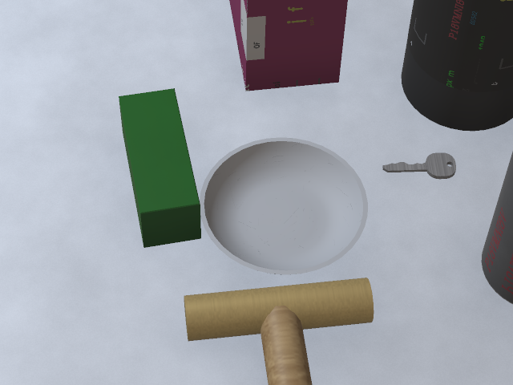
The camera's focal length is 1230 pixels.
1. Please tell me the depth of the key near column 430, row 166 as seen from the camera. Answer in inches.
About 31.9 inches.
2. The block near column 160, row 168 is less than 16 inches from camera, true? Write 1 for yes and 0 for no.
0
3. What's the camera's distance to the hammer near column 280, row 319? Answer in inches.
The camera is 28.1 inches from the hammer near column 280, row 319.
4. What is the depth value of the bowl near column 283, row 205? Answer in inches.
It's roughly 31.0 inches from the lens.
